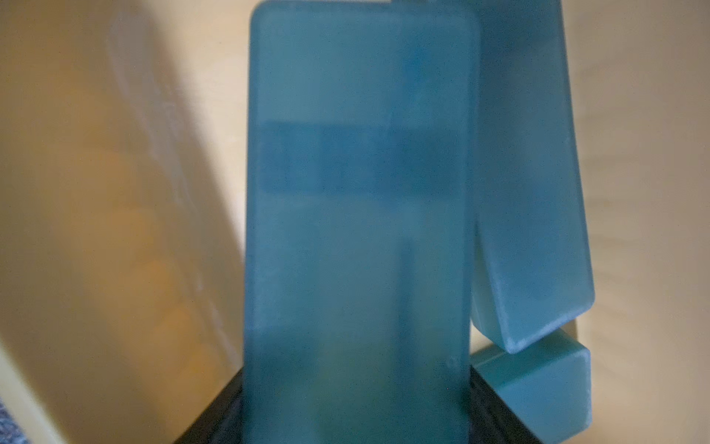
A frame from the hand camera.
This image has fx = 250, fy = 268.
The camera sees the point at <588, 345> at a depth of 17.2 cm.
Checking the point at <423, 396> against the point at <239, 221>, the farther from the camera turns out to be the point at <239, 221>.
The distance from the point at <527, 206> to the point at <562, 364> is 10.3 cm.
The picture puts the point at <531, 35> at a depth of 11.3 cm.
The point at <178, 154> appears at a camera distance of 11.7 cm.
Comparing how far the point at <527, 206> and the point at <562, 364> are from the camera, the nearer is the point at <527, 206>.
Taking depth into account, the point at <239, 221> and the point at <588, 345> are 24.0 cm apart.
